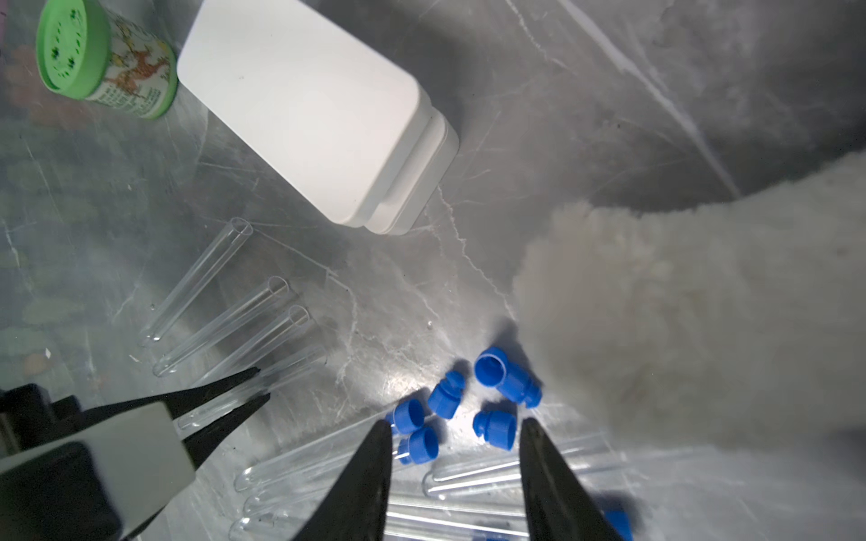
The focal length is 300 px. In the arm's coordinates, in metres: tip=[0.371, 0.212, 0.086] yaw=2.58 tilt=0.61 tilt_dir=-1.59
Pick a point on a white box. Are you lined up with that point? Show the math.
White box: pixel (304, 103)
Spot straight below the gripper: (486, 382)
Error right in the image ~ -0.074 m
Error up in the image ~ 0.119 m
Image right, in the arm's axes = (cos(yaw), sin(yaw)) = (cos(2.58), sin(2.58)) = (-0.846, 0.533)
Image up, in the arm's axes = (-sin(yaw), cos(yaw)) = (-0.533, -0.846)
Move = error right * image right + error up * image up = -0.074 * (-0.846, 0.533) + 0.119 * (-0.533, -0.846) = (-0.001, -0.140) m
Goal = tip + move = (0.371, 0.212) + (-0.001, -0.140) = (0.370, 0.072) m
Length of the move = sqrt((-0.001)**2 + (-0.140)**2) = 0.140 m
Lined up (within 0.02 m)? 0.140 >= 0.02, so no
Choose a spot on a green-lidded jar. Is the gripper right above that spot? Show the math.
Green-lidded jar: pixel (94, 61)
Spot straight below the gripper: (486, 382)
Error right in the image ~ -0.259 m
Error up in the image ~ 0.181 m
Image right, in the arm's axes = (cos(yaw), sin(yaw)) = (cos(2.58), sin(2.58)) = (-0.846, 0.533)
Image up, in the arm's axes = (-sin(yaw), cos(yaw)) = (-0.533, -0.846)
Move = error right * image right + error up * image up = -0.259 * (-0.846, 0.533) + 0.181 * (-0.533, -0.846) = (0.123, -0.291) m
Goal = tip + move = (0.371, 0.212) + (0.123, -0.291) = (0.494, -0.079) m
Length of the move = sqrt(0.123**2 + (-0.291)**2) = 0.316 m
Lined up (within 0.02 m)? 0.316 >= 0.02, so no
